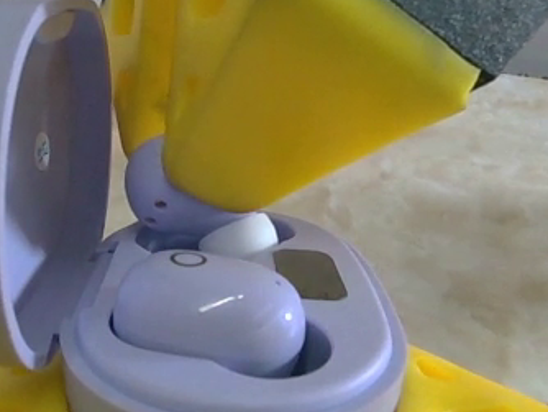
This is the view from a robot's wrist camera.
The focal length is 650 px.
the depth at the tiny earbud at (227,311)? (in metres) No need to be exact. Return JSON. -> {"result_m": 0.07}
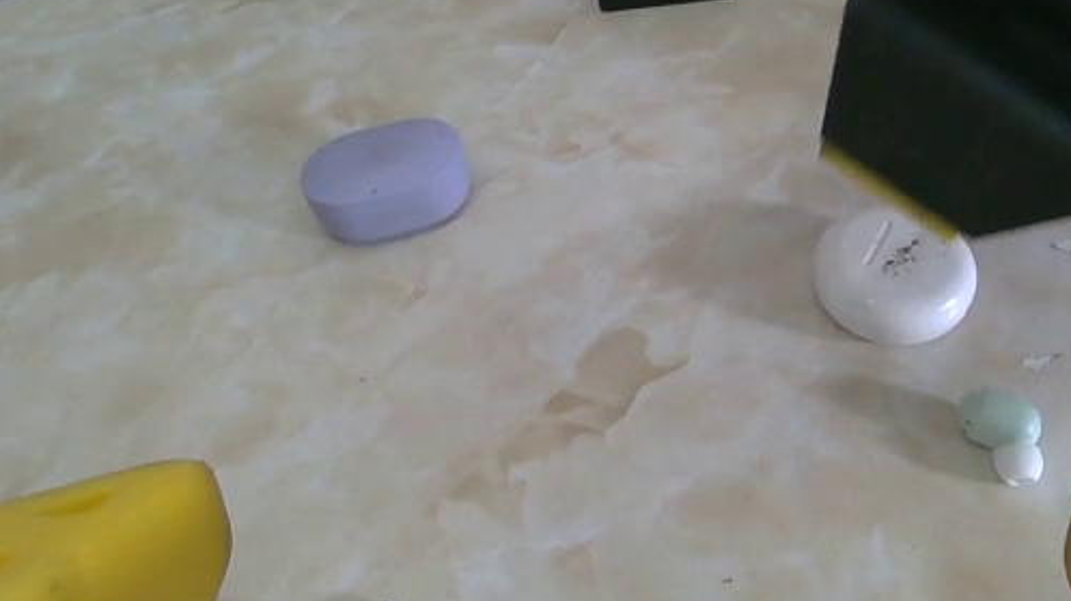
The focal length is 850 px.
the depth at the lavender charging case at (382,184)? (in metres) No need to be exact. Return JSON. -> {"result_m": 0.30}
